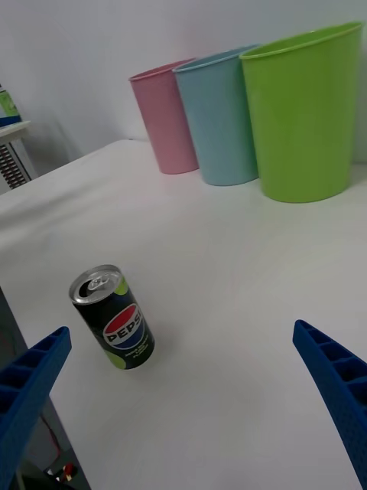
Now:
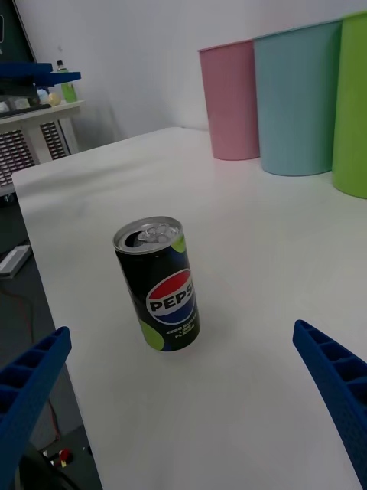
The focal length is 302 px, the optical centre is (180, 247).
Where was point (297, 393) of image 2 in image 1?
[228, 385]
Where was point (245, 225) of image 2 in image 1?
[188, 241]
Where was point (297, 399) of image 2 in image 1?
[228, 389]
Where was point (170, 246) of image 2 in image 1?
[113, 293]
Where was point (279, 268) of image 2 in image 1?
[216, 279]
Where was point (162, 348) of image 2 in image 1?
[125, 367]
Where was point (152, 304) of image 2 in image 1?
[109, 337]
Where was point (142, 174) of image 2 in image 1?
[96, 198]
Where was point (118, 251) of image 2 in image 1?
[73, 303]
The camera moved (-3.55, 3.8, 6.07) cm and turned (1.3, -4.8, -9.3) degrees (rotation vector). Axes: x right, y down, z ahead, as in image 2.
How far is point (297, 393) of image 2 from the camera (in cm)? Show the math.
Same point in image 1: (228, 385)
Lens distortion: small
With the camera's turn undone = (228, 385) rotated by (-1.3, 4.8, 9.3) degrees = (231, 404)
Disparity in x = 231 - 297 = -66 px
Pixels from centre = 231 - 180 = 51 px
Depth = (focal length × move right - pixels from centre × move ahead) / disparity = (302 × (-3.55) - 51 × 6.07) / (-66) = (-1072.1 - 309.57) / (-66) = -1381.67 / (-66) = 20.9 cm
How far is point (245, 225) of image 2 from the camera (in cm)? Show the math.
Same point in image 1: (188, 241)
Lens distortion: small
With the camera's turn undone = (188, 241) rotated by (-1.3, 4.8, 9.3) degrees = (214, 251)
Disparity in x = 214 - 245 = -31 px
Pixels from centre = 214 - 180 = 34 px
Depth = (focal length × move right - pixels from centre × move ahead) / disparity = (302 × (-3.55) - 34 × 6.07) / (-31) = (-1072.1 - 206.38) / (-31) = -1278.48 / (-31) = 41.2 cm
